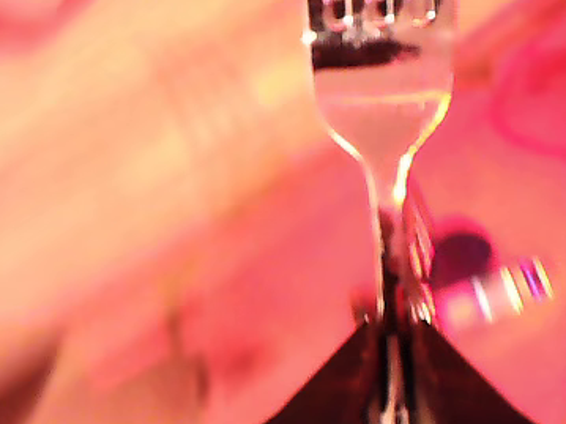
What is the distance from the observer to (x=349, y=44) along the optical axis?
0.130 meters

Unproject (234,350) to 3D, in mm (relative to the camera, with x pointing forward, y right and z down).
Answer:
(347, -23, 66)

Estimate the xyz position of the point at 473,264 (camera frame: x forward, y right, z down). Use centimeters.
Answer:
(34.5, 9.4, 2.6)

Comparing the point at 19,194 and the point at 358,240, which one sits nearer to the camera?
the point at 19,194

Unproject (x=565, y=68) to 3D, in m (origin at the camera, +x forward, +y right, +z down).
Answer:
(0.358, 0.148, -0.076)

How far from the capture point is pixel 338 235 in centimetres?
35.2

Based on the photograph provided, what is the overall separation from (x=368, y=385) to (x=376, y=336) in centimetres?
1.7

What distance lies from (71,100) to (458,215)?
200mm

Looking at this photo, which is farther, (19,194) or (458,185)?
(458,185)

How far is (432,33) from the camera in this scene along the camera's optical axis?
12.8cm

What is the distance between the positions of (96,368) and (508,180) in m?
0.218

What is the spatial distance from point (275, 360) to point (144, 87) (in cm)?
16.7

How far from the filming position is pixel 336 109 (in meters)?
0.127

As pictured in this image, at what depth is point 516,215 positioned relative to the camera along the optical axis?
34.8 cm

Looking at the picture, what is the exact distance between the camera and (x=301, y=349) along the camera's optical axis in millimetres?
345

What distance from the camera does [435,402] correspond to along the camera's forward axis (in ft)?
0.321

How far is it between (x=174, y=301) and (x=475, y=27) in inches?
8.14

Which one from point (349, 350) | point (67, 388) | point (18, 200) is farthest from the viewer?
point (67, 388)

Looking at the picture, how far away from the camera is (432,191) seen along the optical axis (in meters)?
0.353

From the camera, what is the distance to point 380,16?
0.426 feet

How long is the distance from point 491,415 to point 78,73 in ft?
0.566

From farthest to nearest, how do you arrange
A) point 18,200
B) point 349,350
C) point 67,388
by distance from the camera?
1. point 67,388
2. point 18,200
3. point 349,350

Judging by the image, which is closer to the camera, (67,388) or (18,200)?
(18,200)
